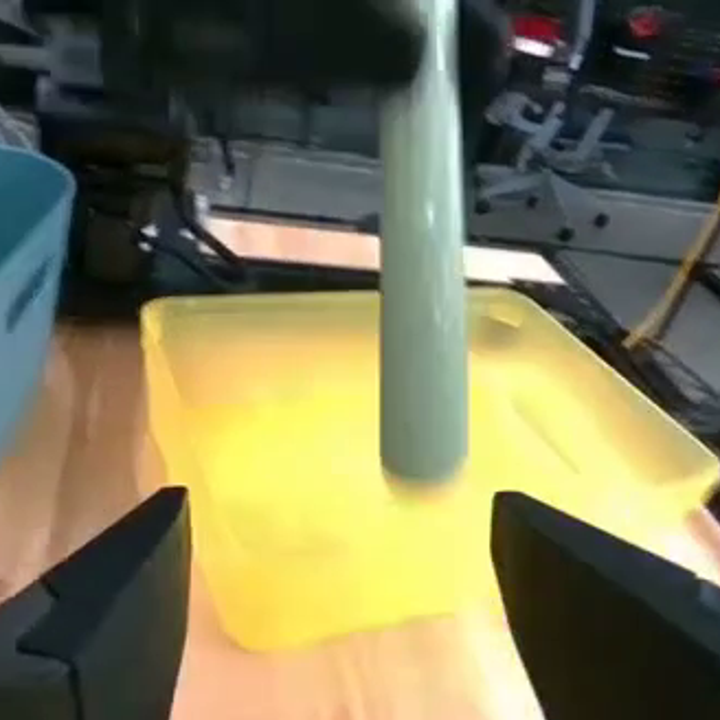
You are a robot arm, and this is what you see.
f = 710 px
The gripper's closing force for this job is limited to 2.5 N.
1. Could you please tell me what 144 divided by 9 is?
It is 16.
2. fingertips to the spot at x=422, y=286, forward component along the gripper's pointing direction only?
4.0 centimetres.
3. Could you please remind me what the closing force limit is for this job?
The closing force is limited to 2.5 N.
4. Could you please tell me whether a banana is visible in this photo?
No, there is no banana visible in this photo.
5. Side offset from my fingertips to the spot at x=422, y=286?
1.4 centimetres to the right.
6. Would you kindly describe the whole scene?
A yellow tray sits on a wood-look surface between two dark gripper fingers, with a grey-green cylindrical object hanging down over it. Part of a blue container is at the left edge. The background is blurry and shows a wheeled chair base on a grey floor.
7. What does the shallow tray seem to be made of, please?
The tray seems to be made of plastic.
